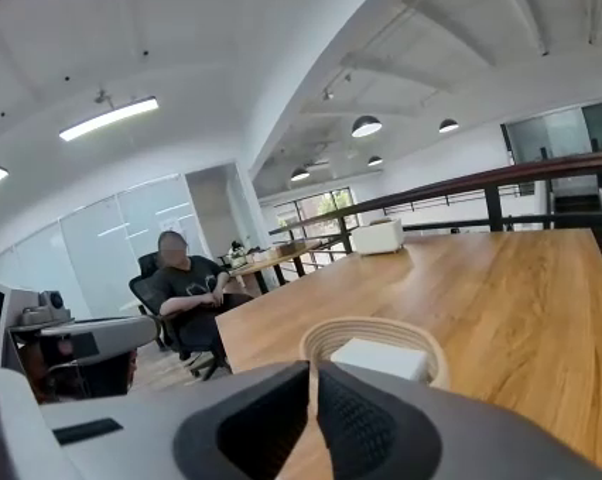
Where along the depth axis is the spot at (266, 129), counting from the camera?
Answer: roughly 264 centimeters
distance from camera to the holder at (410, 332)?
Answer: roughly 23 centimeters
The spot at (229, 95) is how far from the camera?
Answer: roughly 335 centimeters
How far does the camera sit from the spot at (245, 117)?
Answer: roughly 322 centimeters
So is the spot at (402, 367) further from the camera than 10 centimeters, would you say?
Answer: yes
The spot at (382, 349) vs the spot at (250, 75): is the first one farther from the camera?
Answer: no
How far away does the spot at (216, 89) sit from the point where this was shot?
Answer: roughly 311 centimeters
